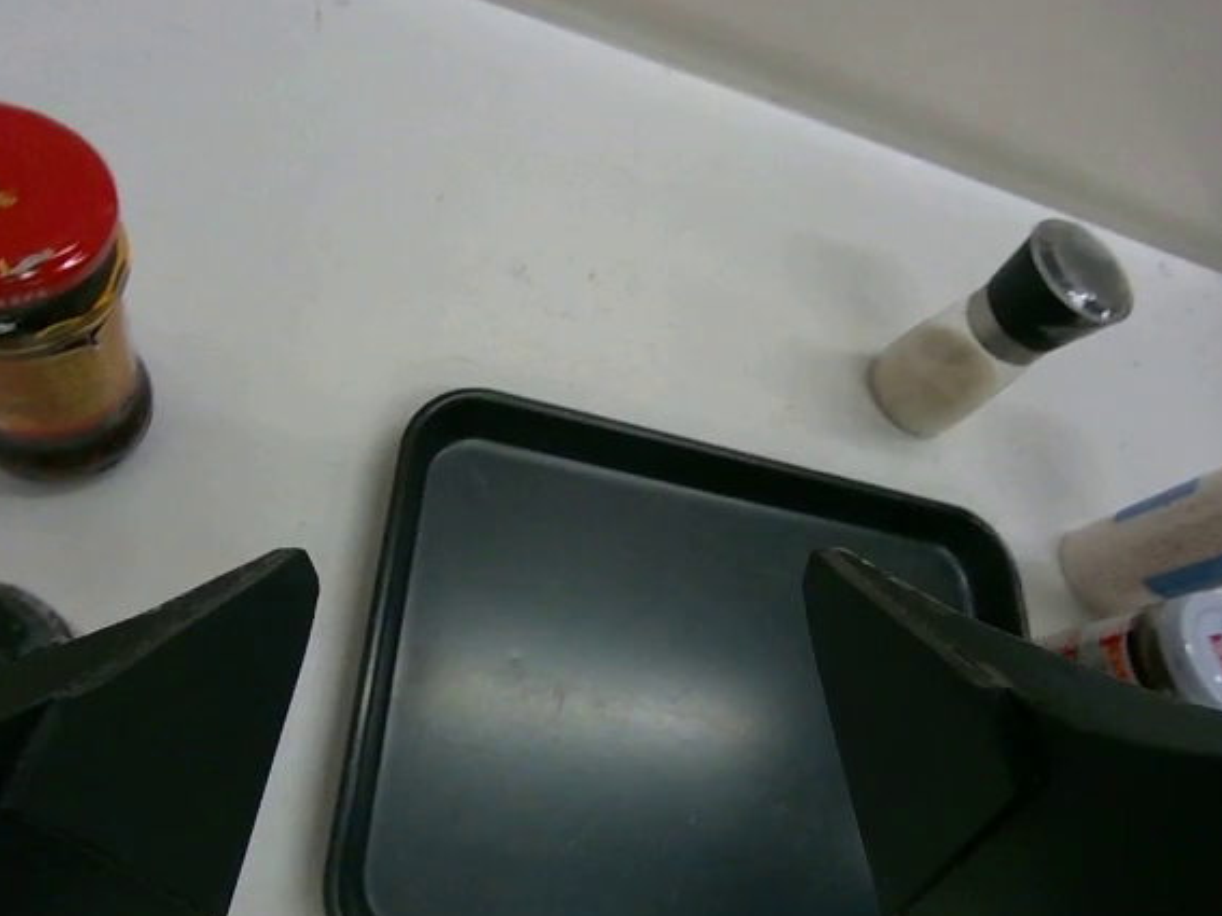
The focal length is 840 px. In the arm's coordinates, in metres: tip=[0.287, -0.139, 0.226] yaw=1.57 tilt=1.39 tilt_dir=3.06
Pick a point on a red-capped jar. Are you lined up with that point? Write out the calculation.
Red-capped jar: at (18, 236)
Where the gripper would land, going straight down: (370, 752)
Offset right in the image: about -0.125 m
Offset up in the image: about 0.106 m
Image right, in the arm's axes = (cos(yaw), sin(yaw)) = (cos(1.57), sin(1.57)) = (0.001, 1.000)
Image up, in the arm's axes = (-sin(yaw), cos(yaw)) = (-1.000, 0.001)
Move = offset right * image right + offset up * image up = -0.125 * (0.001, 1.000) + 0.106 * (-1.000, 0.001) = (-0.106, -0.125) m
Target = tip + move = (0.287, -0.139) + (-0.106, -0.125) = (0.181, -0.264) m
Length of the move = sqrt((-0.106)^2 + (-0.125)^2) = 0.164 m
Lined up (within 0.02 m)? 0.164 >= 0.02, so no
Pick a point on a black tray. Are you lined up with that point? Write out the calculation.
Black tray: at (591, 787)
Where the gripper would land, going straight down: (370, 752)
Offset right in the image: about 0.095 m
Offset up in the image: about -0.006 m
Image right, in the arm's axes = (cos(yaw), sin(yaw)) = (cos(1.57), sin(1.57)) = (0.001, 1.000)
Image up, in the arm's axes = (-sin(yaw), cos(yaw)) = (-1.000, 0.001)
Move = offset right * image right + offset up * image up = 0.095 * (0.001, 1.000) + (-0.006) * (-1.000, 0.001) = (0.006, 0.095) m
Target = tip + move = (0.287, -0.139) + (0.006, 0.095) = (0.293, -0.044) m
Length of the move = sqrt(0.006^2 + 0.095^2) = 0.095 m
Lined up (within 0.02 m)? 0.095 >= 0.02, so no
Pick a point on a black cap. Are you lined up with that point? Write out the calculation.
Black cap: at (1061, 289)
Where the gripper would land, going straight down: (370, 752)
Offset right in the image: about 0.284 m
Offset up in the image: about 0.211 m
Image right, in the arm's axes = (cos(yaw), sin(yaw)) = (cos(1.57), sin(1.57)) = (0.001, 1.000)
Image up, in the arm's axes = (-sin(yaw), cos(yaw)) = (-1.000, 0.001)
Move = offset right * image right + offset up * image up = 0.284 * (0.001, 1.000) + 0.211 * (-1.000, 0.001) = (-0.211, 0.284) m
Target = tip + move = (0.287, -0.139) + (-0.211, 0.284) = (0.076, 0.145) m
Length of the move = sqrt((-0.211)^2 + 0.284^2) = 0.354 m
Lined up (within 0.02 m)? 0.354 >= 0.02, so no
